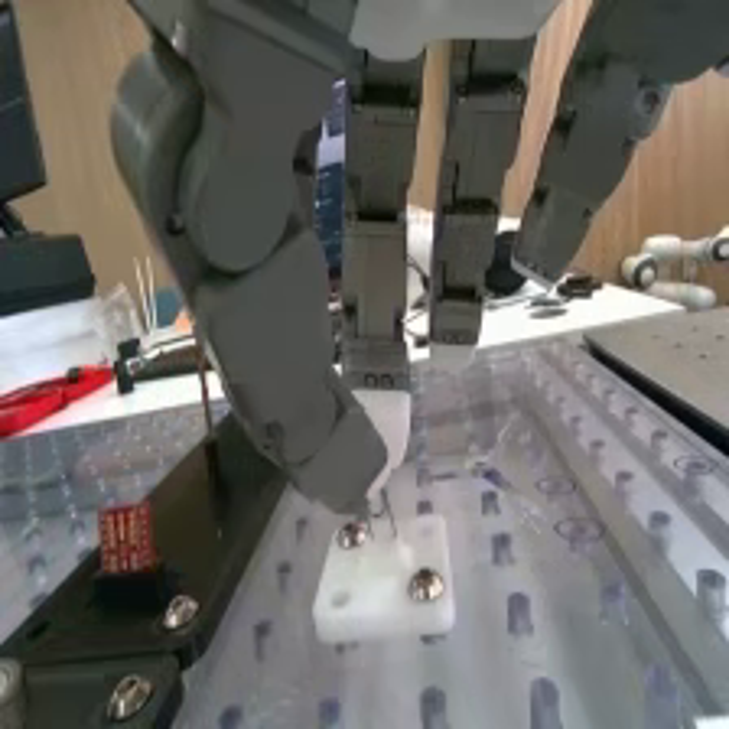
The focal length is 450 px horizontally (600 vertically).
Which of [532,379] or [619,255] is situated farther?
[619,255]

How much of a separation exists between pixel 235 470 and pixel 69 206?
330.1 cm

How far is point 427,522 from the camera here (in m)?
0.153

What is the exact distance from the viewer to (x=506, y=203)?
7.813 feet

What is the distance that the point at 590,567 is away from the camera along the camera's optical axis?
13.1 centimetres

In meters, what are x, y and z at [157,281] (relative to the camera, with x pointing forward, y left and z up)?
(2.891, 1.377, 0.400)

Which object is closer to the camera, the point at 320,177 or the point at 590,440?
the point at 590,440

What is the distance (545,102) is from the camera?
2284 millimetres

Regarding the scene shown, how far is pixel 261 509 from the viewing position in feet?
0.613

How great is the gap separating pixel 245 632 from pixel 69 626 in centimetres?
5.8

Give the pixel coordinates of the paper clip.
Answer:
(385,502)

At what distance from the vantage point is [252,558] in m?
0.168

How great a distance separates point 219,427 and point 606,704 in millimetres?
241

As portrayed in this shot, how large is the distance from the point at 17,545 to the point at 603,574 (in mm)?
258

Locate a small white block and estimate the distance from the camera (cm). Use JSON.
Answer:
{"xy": [385, 610], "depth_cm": 12.2}

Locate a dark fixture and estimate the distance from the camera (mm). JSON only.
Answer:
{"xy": [170, 561], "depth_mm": 162}

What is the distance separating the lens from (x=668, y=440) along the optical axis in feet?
0.595

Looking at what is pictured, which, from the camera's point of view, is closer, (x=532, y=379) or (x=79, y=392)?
(x=532, y=379)

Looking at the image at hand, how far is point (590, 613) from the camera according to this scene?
0.385ft

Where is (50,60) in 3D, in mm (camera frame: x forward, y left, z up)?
(2713, 1954, 1400)
